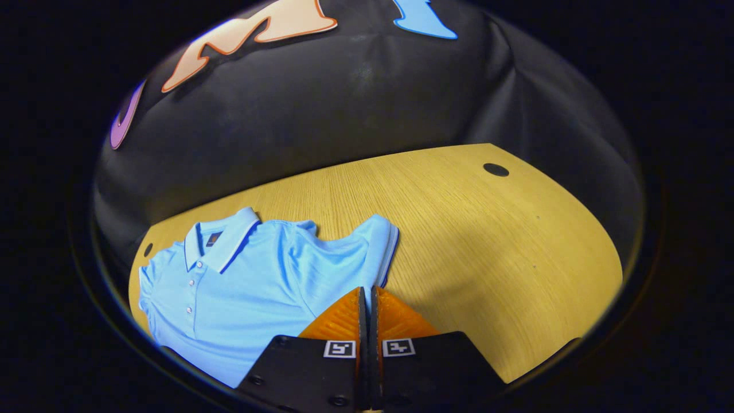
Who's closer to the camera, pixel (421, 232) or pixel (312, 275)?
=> I'd say pixel (312, 275).
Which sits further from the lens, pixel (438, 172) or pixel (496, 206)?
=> Pixel (438, 172) is the more distant one.
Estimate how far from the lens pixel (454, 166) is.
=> Estimated at 279mm.
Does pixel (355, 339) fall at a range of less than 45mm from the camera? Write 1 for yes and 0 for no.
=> 0
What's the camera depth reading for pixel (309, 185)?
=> It's roughly 280mm from the lens.
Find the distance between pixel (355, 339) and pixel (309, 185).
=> My estimate is 257mm.
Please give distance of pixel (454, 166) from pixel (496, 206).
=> Just about 119mm.
